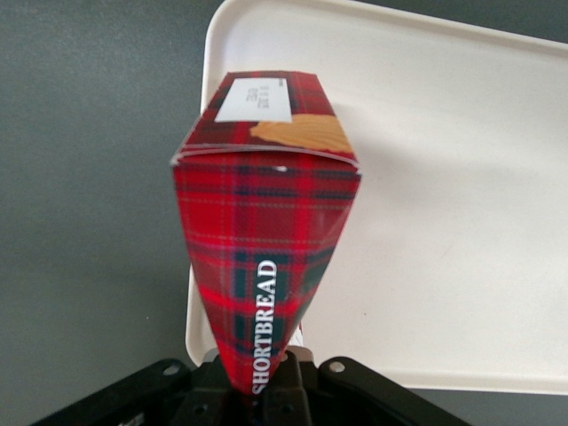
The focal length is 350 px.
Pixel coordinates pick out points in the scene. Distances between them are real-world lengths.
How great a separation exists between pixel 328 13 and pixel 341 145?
0.528 feet

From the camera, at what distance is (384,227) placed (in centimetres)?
24.7

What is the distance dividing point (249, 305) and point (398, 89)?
187 mm

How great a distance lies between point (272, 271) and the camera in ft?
0.259

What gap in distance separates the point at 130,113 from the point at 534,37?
0.834ft

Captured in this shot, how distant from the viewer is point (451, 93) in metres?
0.221

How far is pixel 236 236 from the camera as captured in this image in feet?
0.249

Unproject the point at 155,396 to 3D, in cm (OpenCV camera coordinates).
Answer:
(-3.8, 5.1, 9.8)

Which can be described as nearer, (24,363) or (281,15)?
(281,15)

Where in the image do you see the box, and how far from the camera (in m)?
(267, 231), 0.076 m

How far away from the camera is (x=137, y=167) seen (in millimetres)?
221

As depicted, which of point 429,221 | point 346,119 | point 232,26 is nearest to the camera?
point 232,26

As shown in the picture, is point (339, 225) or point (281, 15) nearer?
point (339, 225)

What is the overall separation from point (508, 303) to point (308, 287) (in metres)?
0.267

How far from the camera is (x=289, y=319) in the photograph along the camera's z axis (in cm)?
8.6

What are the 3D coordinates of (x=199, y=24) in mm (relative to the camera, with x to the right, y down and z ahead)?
(-50, -112, 197)

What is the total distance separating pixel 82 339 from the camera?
10.19 inches

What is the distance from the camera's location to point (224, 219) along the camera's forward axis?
0.075 m
